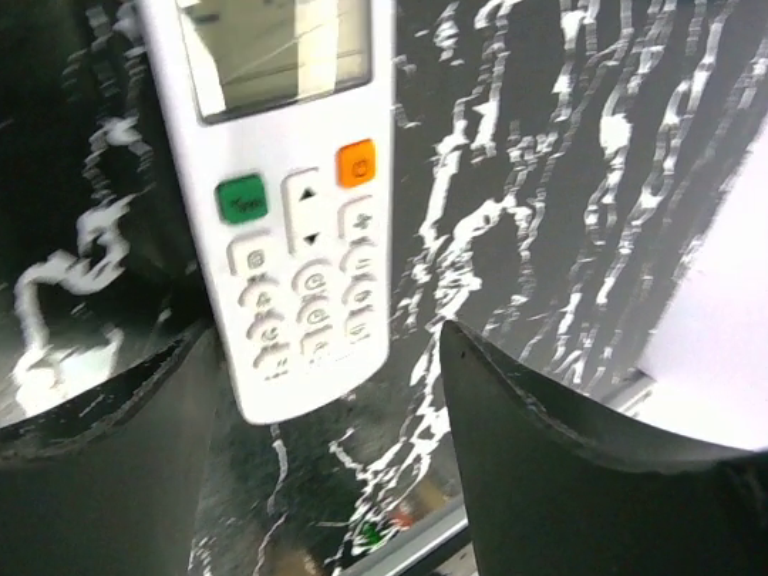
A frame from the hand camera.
the remote control L-R distance from jaws: 11 millimeters to the left.
distance camera to the remote control: 103 millimeters.
